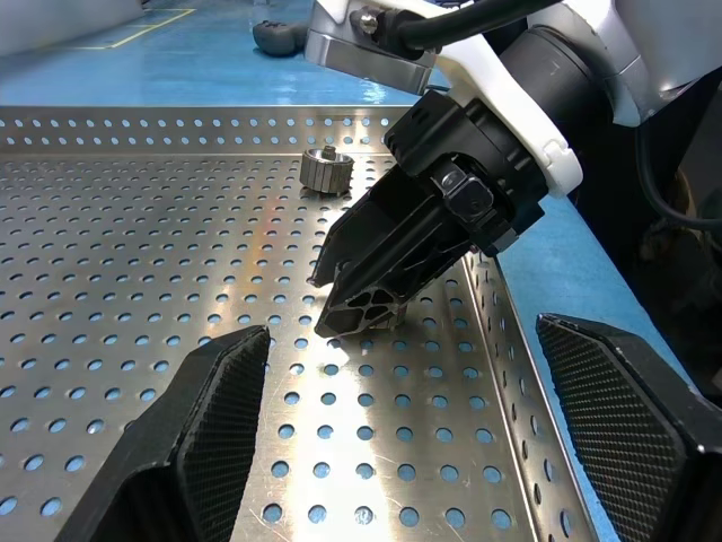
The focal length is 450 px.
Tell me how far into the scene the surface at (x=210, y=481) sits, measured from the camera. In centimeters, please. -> 6.9
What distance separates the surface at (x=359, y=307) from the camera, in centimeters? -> 18.8
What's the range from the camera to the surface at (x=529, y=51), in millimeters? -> 156
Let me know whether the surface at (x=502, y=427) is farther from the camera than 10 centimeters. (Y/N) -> Y
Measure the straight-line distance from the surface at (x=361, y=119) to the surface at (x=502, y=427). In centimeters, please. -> 25.3
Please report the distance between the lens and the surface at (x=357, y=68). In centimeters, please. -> 15.0
